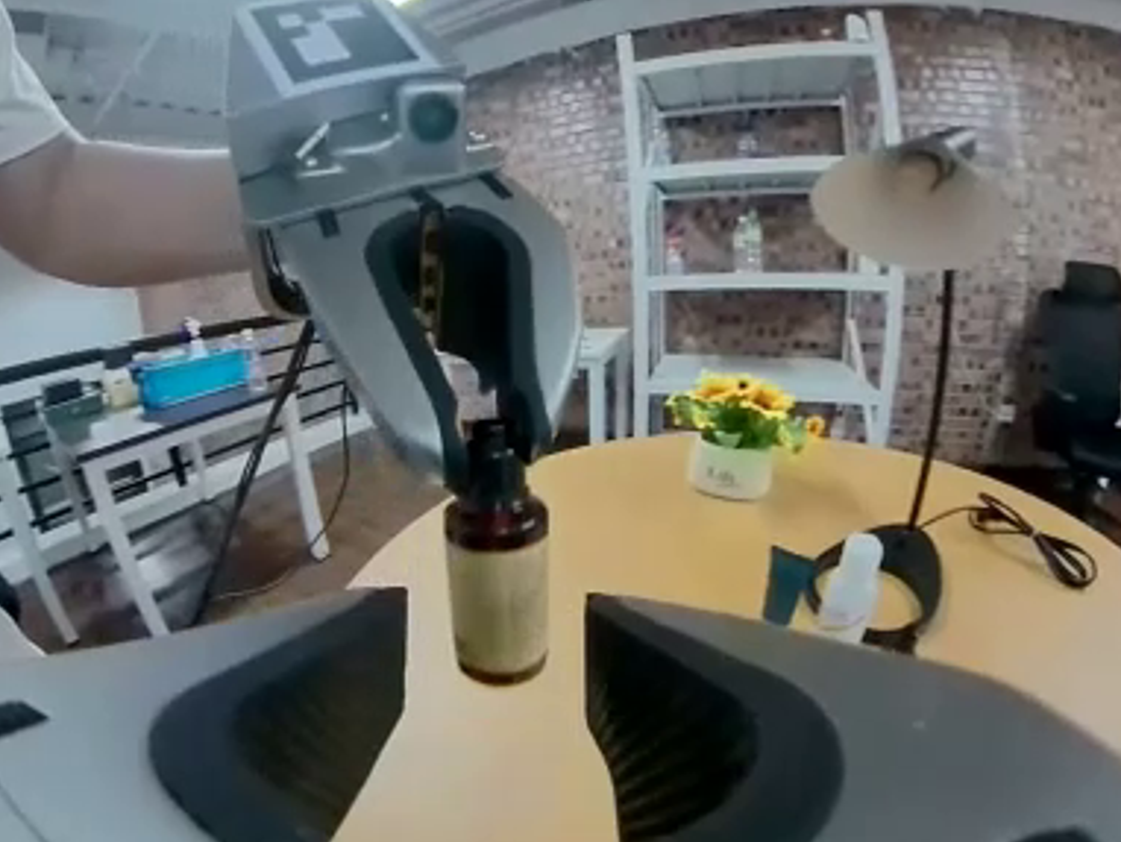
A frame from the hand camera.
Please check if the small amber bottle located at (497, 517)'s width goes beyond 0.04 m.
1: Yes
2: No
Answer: 2
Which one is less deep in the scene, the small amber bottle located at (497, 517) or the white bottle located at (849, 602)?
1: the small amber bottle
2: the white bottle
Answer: 1
